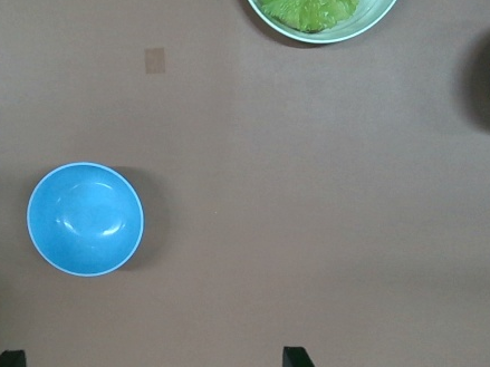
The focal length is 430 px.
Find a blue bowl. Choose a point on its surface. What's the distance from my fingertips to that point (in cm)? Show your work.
Where the fingertips would meet: pixel (157, 356), depth ≈ 16.4 cm
Blue bowl: pixel (85, 213), depth ≈ 54.5 cm
Forward = object depth - fingertip depth = 54.5 - 16.4 = 38.1 cm
Right of the fingertips ≈ -11.4 cm
Down from the fingertips ≈ -3.7 cm
Total distance = sqrt(forward^2 + right^2 + down^2) = sqrt(38.1^2 + (-11.4)^2 + (-3.7)^2) = 39.9 cm
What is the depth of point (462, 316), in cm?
57.3
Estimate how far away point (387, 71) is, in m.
0.52
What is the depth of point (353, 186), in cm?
54.6
